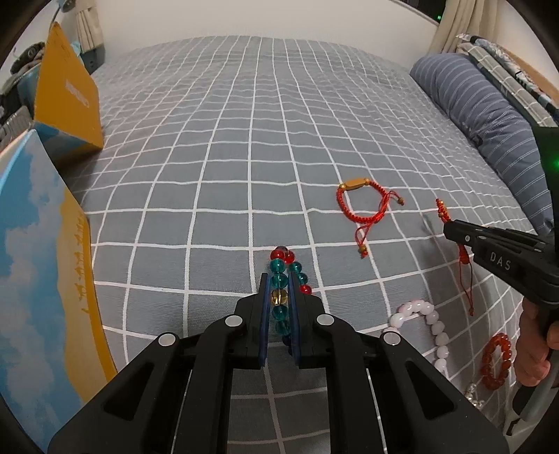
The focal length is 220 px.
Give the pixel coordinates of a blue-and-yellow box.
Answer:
(38, 272)

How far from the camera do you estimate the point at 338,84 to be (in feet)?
1.542

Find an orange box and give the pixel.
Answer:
(66,97)

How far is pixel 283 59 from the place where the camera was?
1.766ft

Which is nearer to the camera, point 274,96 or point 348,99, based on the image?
point 274,96

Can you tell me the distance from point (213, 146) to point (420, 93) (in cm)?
87.6

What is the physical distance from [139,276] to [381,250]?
0.656 feet

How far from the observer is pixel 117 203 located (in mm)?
170

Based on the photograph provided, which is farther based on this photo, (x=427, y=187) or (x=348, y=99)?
(x=348, y=99)

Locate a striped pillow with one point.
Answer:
(482, 115)

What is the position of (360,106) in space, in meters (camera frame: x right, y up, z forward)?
(0.183, 0.275, 0.397)

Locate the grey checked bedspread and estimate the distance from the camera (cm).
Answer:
(245,157), 22.9 cm

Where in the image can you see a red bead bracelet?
(496, 359)

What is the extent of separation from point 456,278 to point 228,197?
246mm

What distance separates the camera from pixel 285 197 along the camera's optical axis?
0.199 meters

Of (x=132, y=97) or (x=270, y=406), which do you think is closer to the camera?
(x=270, y=406)

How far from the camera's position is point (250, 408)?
99 millimetres

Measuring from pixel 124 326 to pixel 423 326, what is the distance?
0.233 metres

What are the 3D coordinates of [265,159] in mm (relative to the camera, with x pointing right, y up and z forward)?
(-14, 78, 231)

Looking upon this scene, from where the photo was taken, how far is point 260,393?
0.106 m

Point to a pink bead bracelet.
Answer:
[429, 320]

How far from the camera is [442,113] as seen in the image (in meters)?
0.554

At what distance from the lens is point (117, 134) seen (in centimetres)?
25.9
